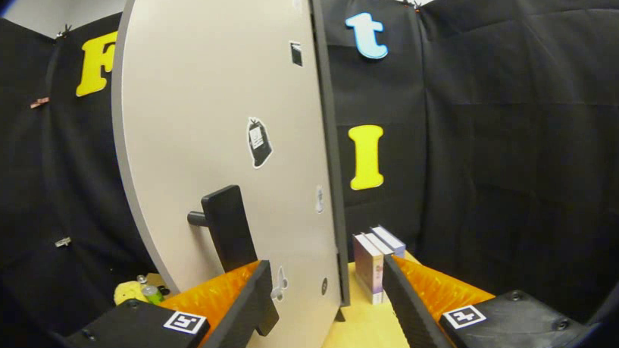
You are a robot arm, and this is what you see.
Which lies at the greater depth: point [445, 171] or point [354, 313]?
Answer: point [445, 171]
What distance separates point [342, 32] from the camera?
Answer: approximately 818 millimeters
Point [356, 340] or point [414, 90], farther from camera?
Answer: point [414, 90]
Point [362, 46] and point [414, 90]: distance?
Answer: approximately 299 millimeters
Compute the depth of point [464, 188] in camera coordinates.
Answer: approximately 858 millimeters
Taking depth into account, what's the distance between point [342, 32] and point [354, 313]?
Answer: approximately 1116 millimeters
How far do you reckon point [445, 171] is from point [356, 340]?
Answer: approximately 810 millimeters
